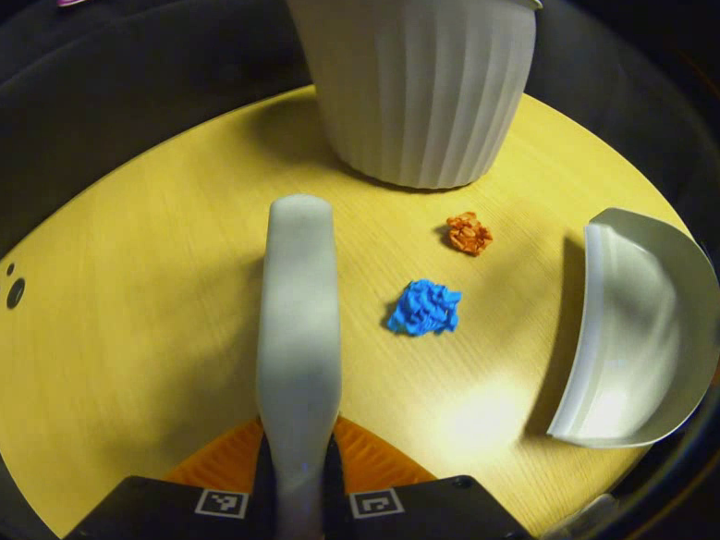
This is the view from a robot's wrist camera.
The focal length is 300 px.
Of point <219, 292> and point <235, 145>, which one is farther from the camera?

point <235, 145>

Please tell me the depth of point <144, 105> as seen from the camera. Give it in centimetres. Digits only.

23.8

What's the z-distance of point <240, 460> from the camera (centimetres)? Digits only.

8.3

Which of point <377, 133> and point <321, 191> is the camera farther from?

point <321, 191>

